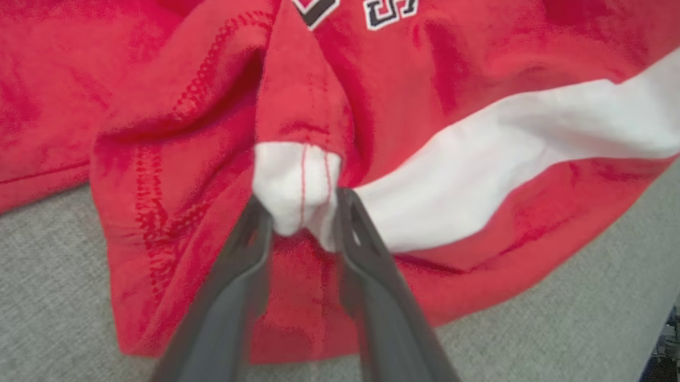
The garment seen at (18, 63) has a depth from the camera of 10.3 cm.
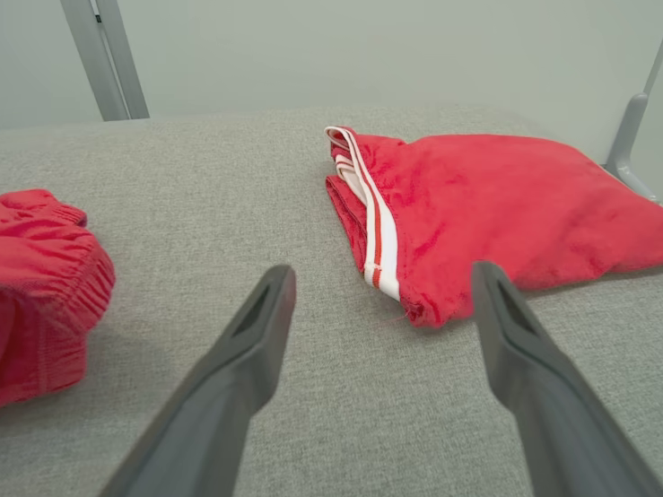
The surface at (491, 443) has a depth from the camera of 18.2 cm.
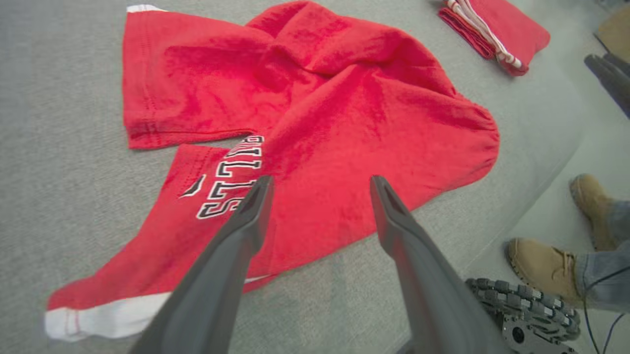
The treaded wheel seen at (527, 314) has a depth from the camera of 37.8 cm.
